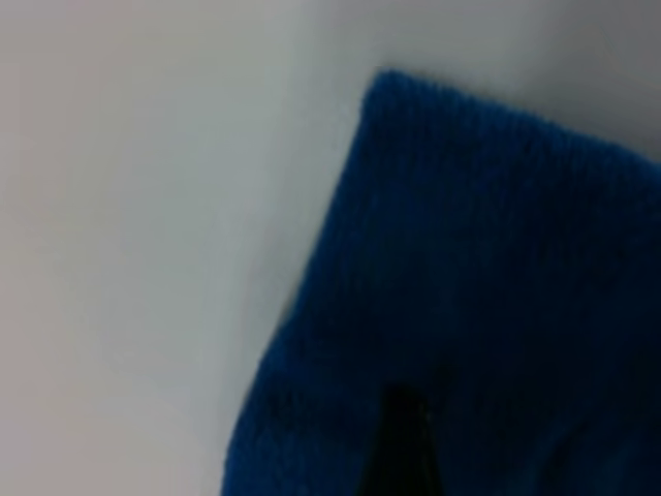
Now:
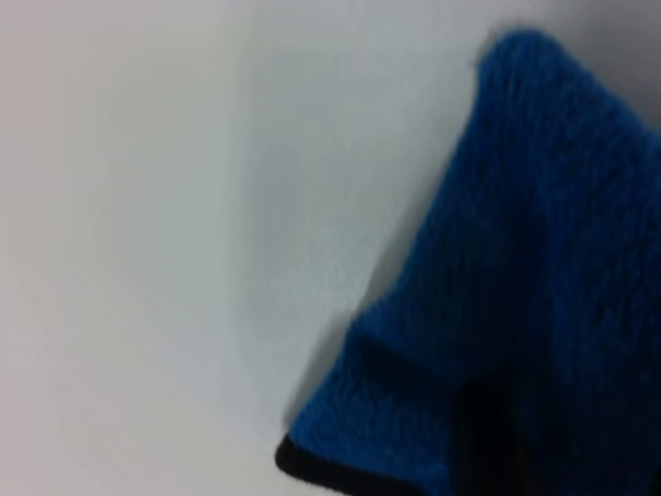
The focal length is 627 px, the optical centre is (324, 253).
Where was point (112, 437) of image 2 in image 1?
[70, 293]
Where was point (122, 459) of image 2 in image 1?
[75, 322]
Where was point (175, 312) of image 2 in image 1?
[178, 148]
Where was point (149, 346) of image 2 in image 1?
[140, 185]
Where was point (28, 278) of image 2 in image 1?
[30, 82]
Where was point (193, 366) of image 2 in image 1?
[183, 216]
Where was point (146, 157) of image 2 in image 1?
out of view
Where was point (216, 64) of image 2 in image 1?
out of view
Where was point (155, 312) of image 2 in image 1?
[157, 144]
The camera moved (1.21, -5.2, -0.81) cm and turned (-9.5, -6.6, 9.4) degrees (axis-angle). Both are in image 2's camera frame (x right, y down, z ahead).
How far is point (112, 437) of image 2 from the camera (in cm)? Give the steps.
Same point in image 1: (70, 293)
Lens distortion: small
With the camera's turn undone = (70, 293) rotated by (9.5, 6.6, -9.4) degrees = (152, 223)
Shift in y = 223 - 437 = -214 px
Pixels from centre = 223 - 253 = -30 px
Depth = (focal length * move down - pixels from centre * move ahead) / shift = (627 * (-5.2) - (-30) * (-0.81)) / (-214) = (-3260.4 - 24.3) / (-214) = -3284.7 / (-214) = 15.3 cm
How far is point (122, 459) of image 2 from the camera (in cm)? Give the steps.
Same point in image 1: (75, 322)
Lens distortion: small
With the camera's turn undone = (75, 322) rotated by (9.5, 6.6, -9.4) degrees = (162, 250)
Shift in y = 250 - 459 = -209 px
Pixels from centre = 250 - 253 = -3 px
Depth = (focal length * move down - pixels from centre * move ahead) / shift = (627 * (-5.2) - (-3) * (-0.81)) / (-209) = (-3260.4 - 2.43) / (-209) = -3262.83 / (-209) = 15.6 cm
